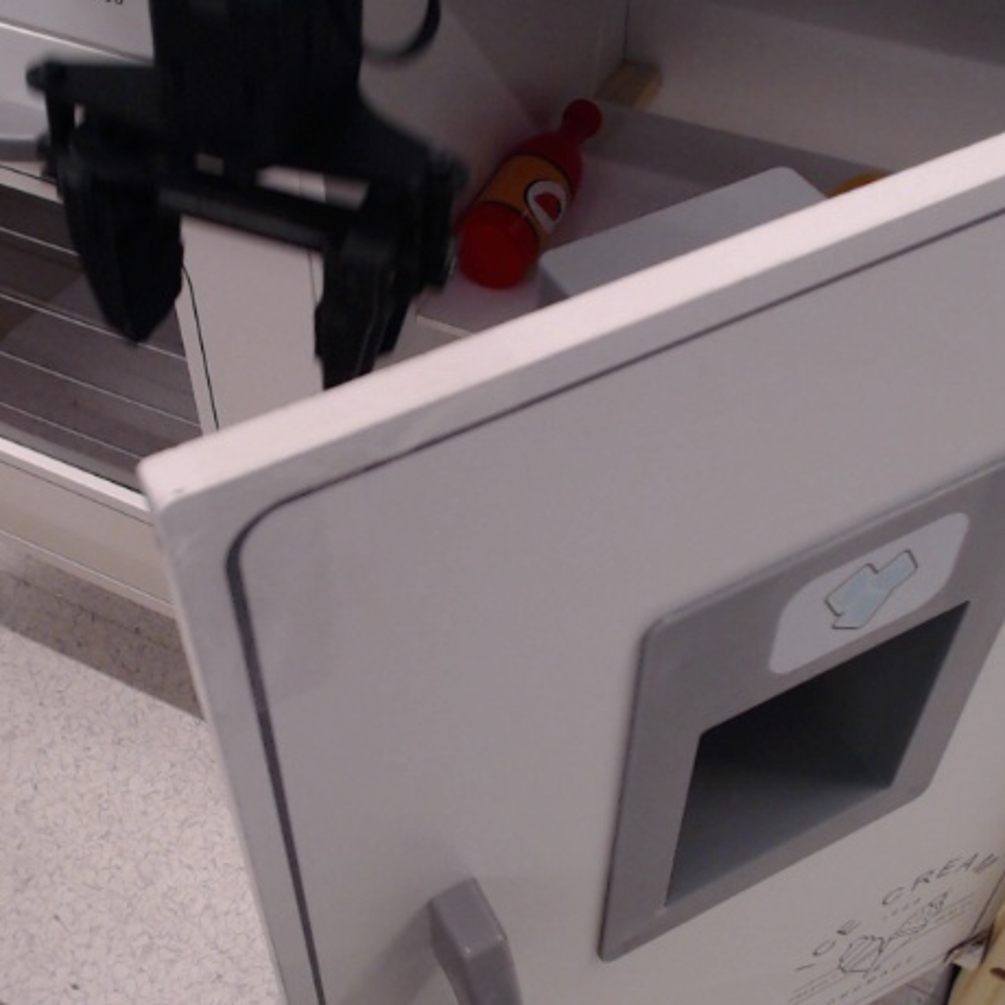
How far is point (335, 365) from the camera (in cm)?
30.9
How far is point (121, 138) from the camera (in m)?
0.304
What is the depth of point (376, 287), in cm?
28.7
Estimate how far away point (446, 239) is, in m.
0.292
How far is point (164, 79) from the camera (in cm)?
27.3
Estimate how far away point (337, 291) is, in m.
0.291
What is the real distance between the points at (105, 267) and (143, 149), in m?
0.029
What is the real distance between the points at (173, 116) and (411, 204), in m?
0.053
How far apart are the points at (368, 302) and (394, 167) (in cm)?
3.0
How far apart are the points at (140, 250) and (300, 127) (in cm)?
5.9
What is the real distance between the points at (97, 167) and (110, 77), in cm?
2.0
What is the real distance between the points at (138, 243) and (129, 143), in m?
0.024
